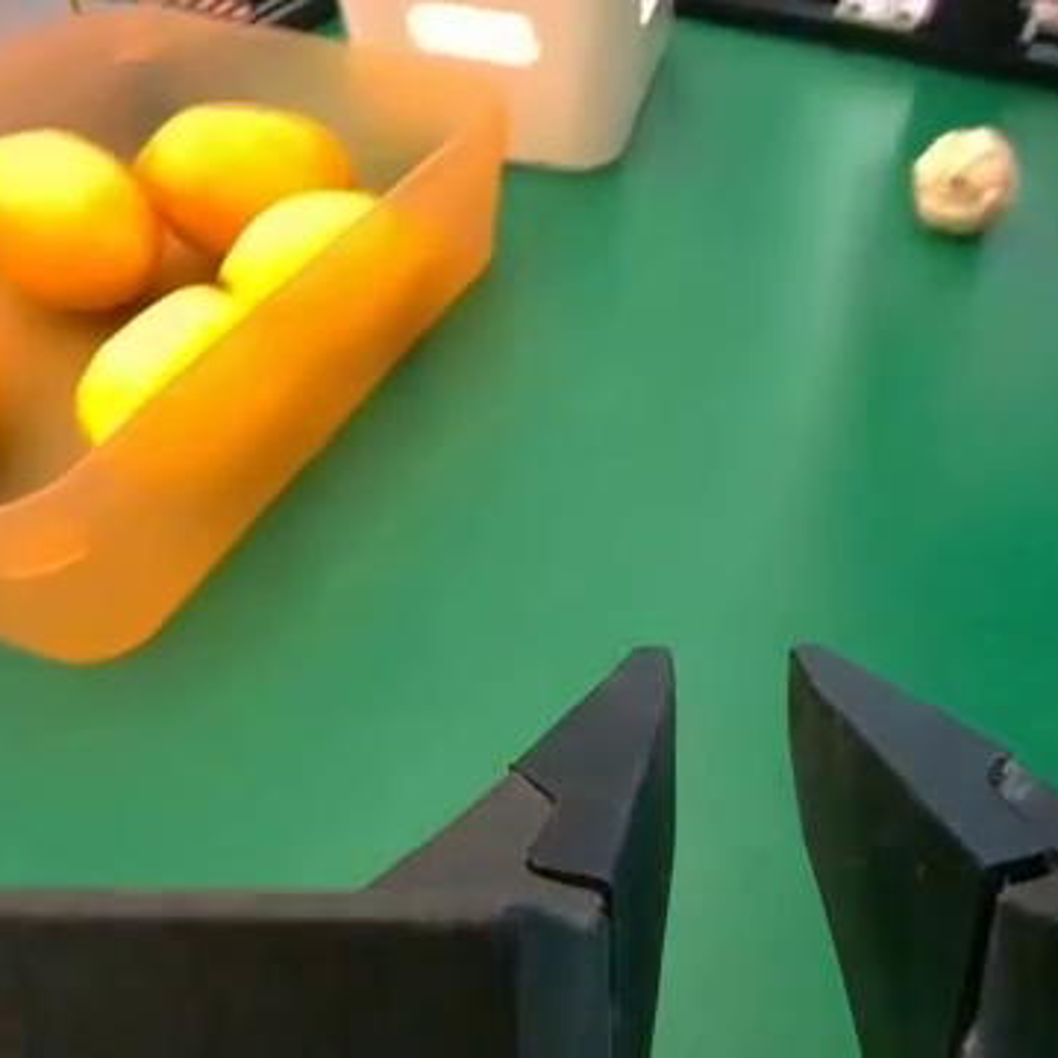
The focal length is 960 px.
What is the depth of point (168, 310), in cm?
28.3
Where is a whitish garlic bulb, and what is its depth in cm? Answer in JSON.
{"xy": [968, 163], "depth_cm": 41.0}
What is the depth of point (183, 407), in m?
0.234
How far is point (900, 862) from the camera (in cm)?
7.2
